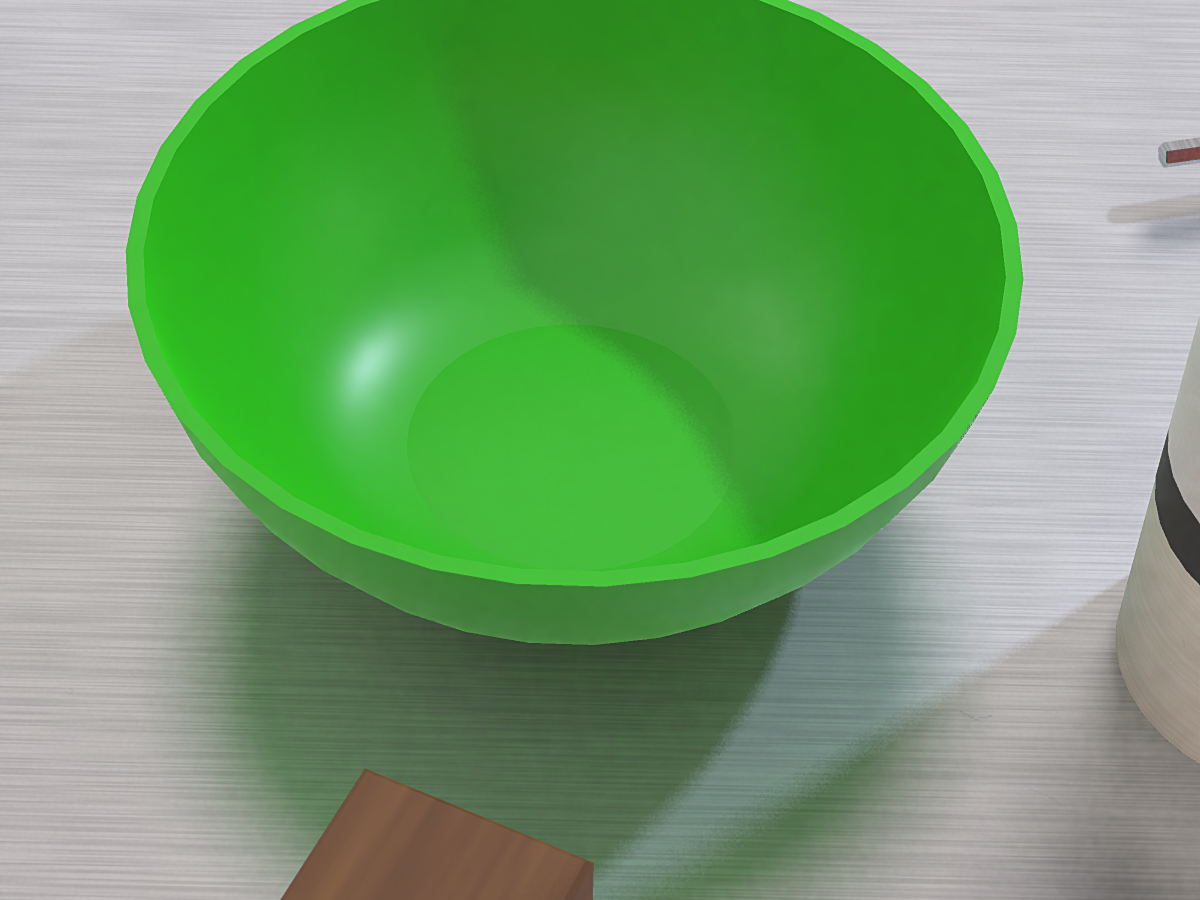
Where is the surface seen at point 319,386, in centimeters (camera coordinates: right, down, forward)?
(-5.3, -1.2, 49.0)

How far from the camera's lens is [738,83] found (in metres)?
0.51

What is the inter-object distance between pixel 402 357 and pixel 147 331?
78 millimetres

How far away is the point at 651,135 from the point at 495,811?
0.477 feet

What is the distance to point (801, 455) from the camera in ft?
1.59

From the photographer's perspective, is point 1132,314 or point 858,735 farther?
point 1132,314

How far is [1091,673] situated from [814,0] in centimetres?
19.1

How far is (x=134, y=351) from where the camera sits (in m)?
0.51

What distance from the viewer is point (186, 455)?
1.617ft

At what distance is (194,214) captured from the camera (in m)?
0.47

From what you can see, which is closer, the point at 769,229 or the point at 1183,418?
the point at 1183,418

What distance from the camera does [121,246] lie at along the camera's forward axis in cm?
53.0

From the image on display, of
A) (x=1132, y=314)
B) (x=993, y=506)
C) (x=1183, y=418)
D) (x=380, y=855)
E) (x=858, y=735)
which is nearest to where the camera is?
(x=380, y=855)

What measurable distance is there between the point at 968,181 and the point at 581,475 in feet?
0.29

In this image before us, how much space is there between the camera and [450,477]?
485mm

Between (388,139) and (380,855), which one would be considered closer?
(380,855)

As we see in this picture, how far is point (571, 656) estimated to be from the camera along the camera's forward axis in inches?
18.24

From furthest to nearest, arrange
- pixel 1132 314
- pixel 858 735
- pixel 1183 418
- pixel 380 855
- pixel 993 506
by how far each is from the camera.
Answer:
pixel 1132 314 → pixel 993 506 → pixel 858 735 → pixel 1183 418 → pixel 380 855

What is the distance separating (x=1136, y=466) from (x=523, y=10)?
5.76 inches

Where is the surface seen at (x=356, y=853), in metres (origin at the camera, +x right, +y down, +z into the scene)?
(-0.035, 0.059, 0.380)

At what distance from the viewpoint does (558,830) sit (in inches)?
17.29

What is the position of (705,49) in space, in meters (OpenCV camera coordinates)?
(0.020, -0.077, 0.505)

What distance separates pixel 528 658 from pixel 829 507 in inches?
2.36
